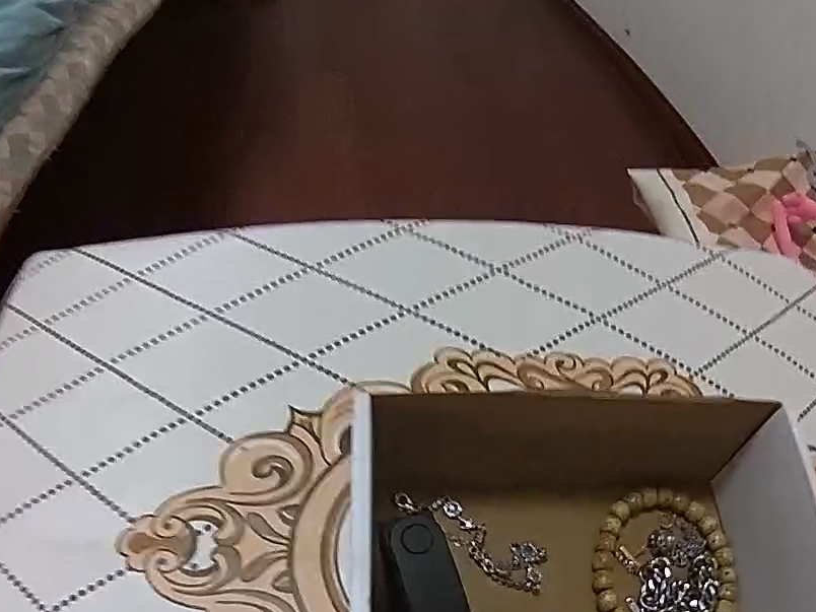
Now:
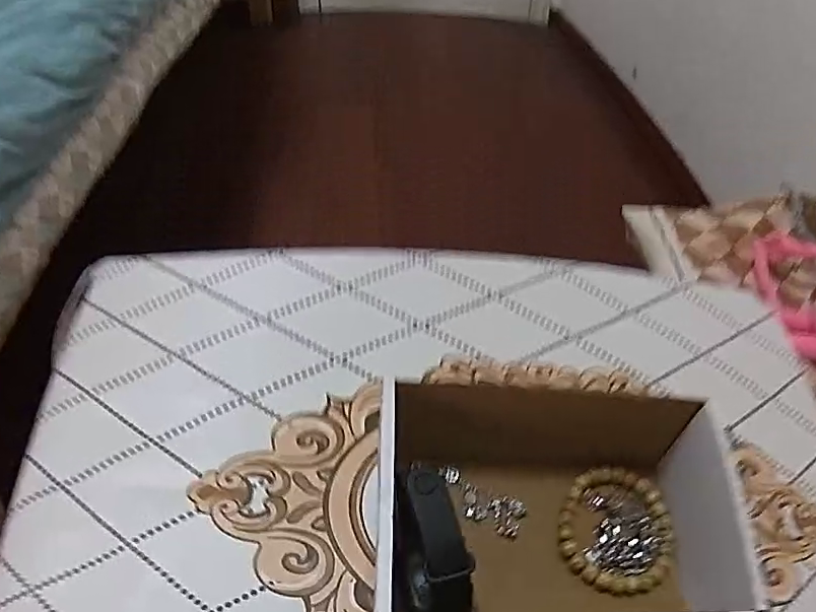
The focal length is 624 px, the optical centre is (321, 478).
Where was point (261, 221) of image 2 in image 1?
[234, 204]
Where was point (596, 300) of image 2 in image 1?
[622, 272]
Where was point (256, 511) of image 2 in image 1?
[202, 566]
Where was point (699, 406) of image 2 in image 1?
[773, 409]
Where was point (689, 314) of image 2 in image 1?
[731, 286]
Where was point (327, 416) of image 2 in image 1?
[290, 435]
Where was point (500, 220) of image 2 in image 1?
[495, 190]
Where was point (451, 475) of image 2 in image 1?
[451, 509]
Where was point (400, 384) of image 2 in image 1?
[379, 397]
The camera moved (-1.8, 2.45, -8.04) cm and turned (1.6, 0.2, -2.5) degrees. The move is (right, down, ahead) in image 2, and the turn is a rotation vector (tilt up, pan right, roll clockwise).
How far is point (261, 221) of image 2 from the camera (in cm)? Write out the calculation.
Same point in image 1: (234, 204)
Lens distortion: too large to triangulate
Depth by eye: about 114.4 cm
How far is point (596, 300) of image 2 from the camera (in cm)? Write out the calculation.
Same point in image 1: (622, 272)
Lens distortion: too large to triangulate
Depth by eye: about 41.2 cm
